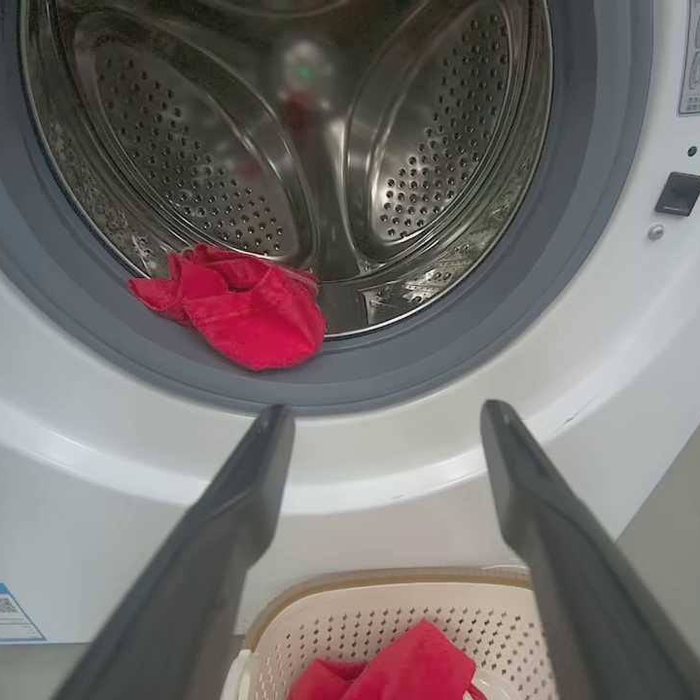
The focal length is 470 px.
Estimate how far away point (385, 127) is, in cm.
52.9
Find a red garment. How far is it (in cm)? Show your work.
Position in the image: (235, 295)
Edge pixels: (138, 279), (323, 334)
Size in the image = sqrt((323 - 138)^2 + (334 - 279)^2) = 193 px
True size ≈ 13.0 cm
Depth = focal length * true size / size in the image = 470 * 13.0 / 193 = 31.7 cm
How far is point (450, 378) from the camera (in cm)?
32.0
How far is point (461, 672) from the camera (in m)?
0.410
